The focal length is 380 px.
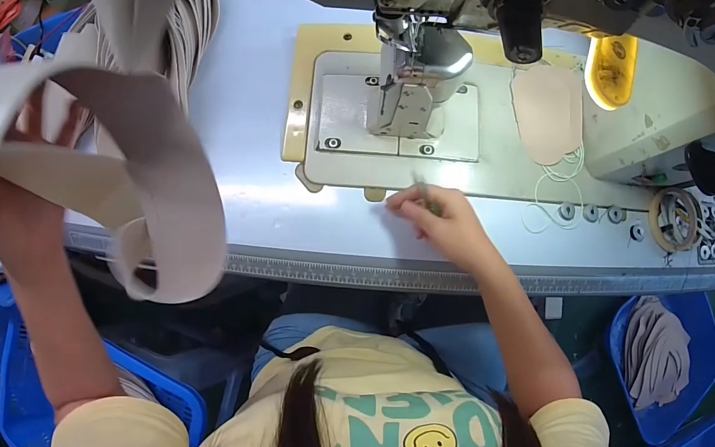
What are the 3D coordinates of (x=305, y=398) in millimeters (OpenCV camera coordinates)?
(-36, 129, 257)

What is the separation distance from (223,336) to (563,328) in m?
1.11

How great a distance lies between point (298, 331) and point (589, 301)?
976mm

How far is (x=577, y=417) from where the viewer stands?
0.29m

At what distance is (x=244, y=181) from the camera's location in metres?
0.46

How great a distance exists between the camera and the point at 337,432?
0.770 ft

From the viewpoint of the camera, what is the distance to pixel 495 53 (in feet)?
1.49

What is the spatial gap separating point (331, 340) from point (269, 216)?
18.6 centimetres

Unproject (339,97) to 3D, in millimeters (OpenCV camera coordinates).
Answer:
(-21, -153, 449)

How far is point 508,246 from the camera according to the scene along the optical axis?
0.43 meters

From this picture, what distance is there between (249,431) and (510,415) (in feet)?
0.68

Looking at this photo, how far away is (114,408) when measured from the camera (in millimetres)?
228

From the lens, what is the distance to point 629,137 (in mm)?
331

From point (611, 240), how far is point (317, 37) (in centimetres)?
48.3

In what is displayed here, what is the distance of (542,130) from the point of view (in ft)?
1.45

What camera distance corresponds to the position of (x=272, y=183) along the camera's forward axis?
17.95 inches

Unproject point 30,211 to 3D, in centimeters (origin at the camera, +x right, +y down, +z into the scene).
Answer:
(-20.5, -0.4, 17.5)
